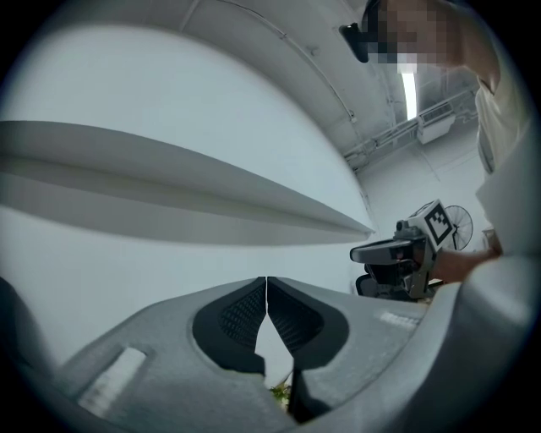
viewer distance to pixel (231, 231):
40.4 cm
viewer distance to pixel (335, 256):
83.7 cm
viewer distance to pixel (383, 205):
241.1 cm
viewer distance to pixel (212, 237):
35.8 cm
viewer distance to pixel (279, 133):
52.4 cm
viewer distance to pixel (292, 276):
50.6 cm
